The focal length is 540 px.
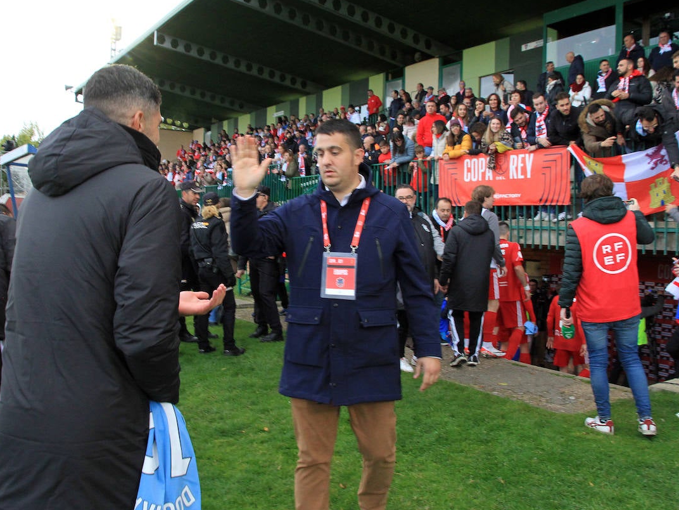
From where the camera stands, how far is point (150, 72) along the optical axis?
25122mm

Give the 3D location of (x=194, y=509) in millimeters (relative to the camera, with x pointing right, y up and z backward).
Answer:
(-502, -877, -1838)

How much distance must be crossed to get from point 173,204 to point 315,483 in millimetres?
1675

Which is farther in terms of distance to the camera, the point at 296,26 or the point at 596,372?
the point at 296,26

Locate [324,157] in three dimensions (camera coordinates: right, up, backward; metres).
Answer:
(-0.08, 0.51, -2.84)

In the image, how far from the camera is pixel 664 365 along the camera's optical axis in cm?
878

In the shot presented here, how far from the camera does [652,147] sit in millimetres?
7899

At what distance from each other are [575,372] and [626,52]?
643 cm

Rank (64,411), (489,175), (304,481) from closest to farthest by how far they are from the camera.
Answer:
(64,411), (304,481), (489,175)

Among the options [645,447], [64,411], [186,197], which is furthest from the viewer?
[186,197]

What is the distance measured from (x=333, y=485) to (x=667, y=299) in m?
7.63

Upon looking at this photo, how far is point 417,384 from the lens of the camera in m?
5.88

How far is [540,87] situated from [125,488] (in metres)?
11.4

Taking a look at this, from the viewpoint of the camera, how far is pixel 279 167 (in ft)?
51.9

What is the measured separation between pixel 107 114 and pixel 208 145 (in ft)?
103

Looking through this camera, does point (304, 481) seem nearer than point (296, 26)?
Yes

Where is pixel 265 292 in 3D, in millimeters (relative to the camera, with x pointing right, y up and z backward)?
(-1089, -547, -7782)

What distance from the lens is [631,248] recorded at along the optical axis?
15.1ft

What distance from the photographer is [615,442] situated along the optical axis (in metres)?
4.49

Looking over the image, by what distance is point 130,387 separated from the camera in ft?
5.66

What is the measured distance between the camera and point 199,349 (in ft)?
24.4

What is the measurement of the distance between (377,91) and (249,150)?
2030 cm

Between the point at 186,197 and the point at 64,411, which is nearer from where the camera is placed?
the point at 64,411
